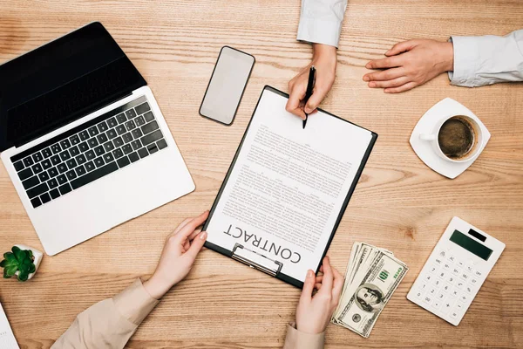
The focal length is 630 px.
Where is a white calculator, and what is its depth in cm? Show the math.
Pixel: (455, 270)
Edge pixels: (431, 311), (480, 230)
Size in pixels = sqrt((480 - 431)**2 + (311 - 230)**2) = 95 px
Physical size ~ 17.3 cm
Distance from the camera = focal length * physical size / size in pixels = 630 * 17.3 / 95 = 114.7 cm
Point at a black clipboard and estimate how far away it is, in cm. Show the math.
Pixel: (263, 259)
Edge pixels: (247, 264), (336, 116)
Size in pixels = sqrt((336 - 247)**2 + (264 - 116)**2) = 173 px
Physical size ~ 31.2 cm
Distance from the camera = focal length * physical size / size in pixels = 630 * 31.2 / 173 = 113.6 cm
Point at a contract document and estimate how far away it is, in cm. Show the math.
Pixel: (287, 189)
Edge pixels: (250, 264), (325, 112)
Size in pixels = sqrt((325 - 250)**2 + (264 - 112)**2) = 169 px
Physical size ~ 30.6 cm
Distance from the camera = focal length * physical size / size in pixels = 630 * 30.6 / 169 = 114.1 cm
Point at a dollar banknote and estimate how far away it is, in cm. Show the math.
Pixel: (368, 287)
Edge pixels: (349, 329), (383, 249)
Size in pixels = sqrt((383 - 349)**2 + (329 - 249)**2) = 87 px
Physical size ~ 15.9 cm
Distance from the camera = focal length * physical size / size in pixels = 630 * 15.9 / 87 = 115.1 cm
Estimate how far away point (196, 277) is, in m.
1.160
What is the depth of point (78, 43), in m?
1.132
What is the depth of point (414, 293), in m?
1.153
